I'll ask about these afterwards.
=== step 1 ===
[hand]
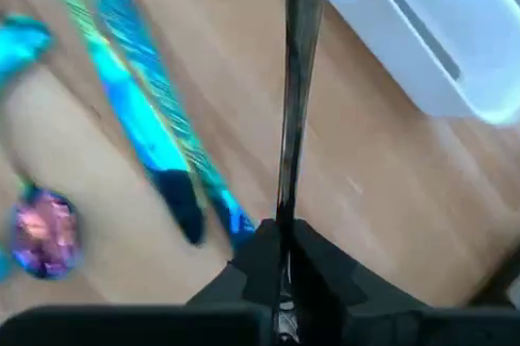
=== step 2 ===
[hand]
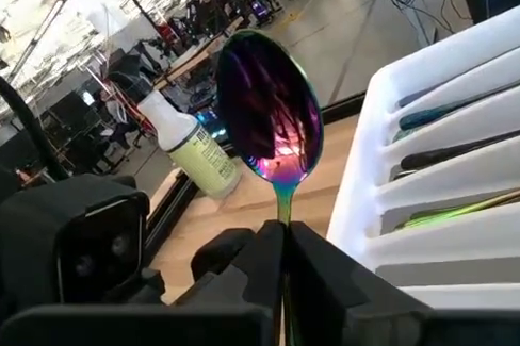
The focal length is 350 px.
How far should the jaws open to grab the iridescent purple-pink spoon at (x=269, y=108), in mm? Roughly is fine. 30
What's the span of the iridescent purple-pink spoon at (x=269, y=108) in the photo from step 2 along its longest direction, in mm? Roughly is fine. 49
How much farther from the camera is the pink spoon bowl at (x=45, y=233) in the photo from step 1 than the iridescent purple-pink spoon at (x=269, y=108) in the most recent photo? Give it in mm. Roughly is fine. 48
